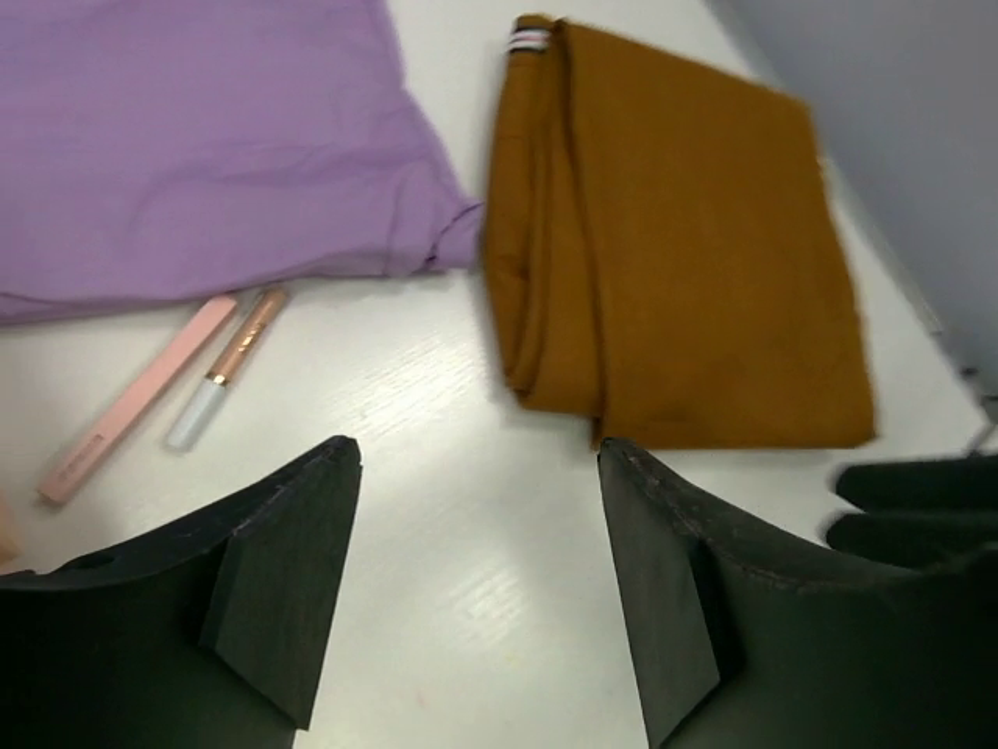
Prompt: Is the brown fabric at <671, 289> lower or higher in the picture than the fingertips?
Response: higher

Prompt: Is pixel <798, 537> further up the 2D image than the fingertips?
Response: no

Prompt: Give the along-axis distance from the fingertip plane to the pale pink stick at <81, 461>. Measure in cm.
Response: ~7.9cm

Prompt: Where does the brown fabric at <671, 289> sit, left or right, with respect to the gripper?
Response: right

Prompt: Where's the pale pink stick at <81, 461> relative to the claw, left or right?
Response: left

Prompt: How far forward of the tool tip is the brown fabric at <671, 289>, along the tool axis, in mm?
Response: ~217mm

